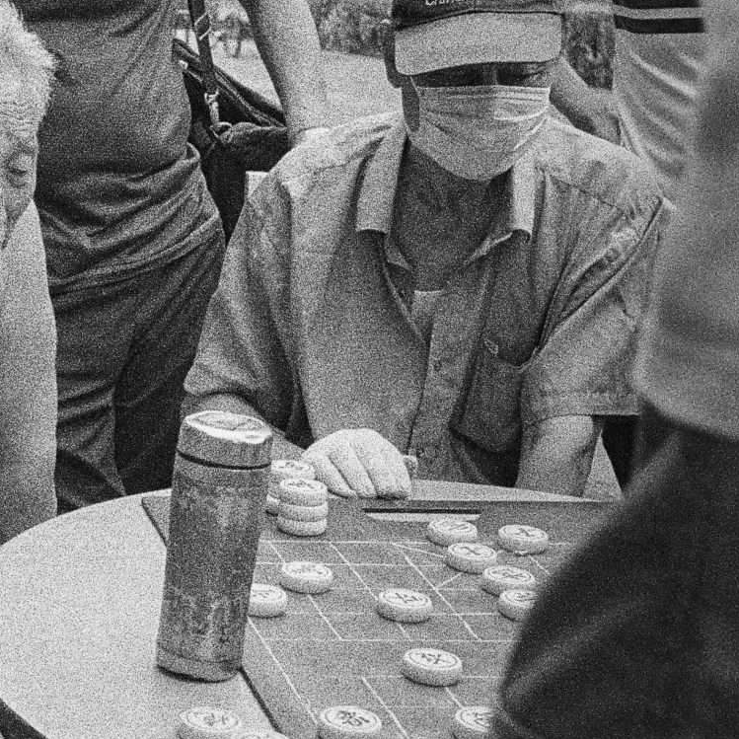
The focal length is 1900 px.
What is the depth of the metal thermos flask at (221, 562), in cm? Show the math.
Opposite edges: (227, 412), (199, 679)
Actual size ≈ 24.1 cm
Size in pixels = √((227 − 199)² + (679 − 412)²) = 268 px
Depth = focal length × actual size / size in pixels = 1900 × 24.1 / 268 = 170.9 cm
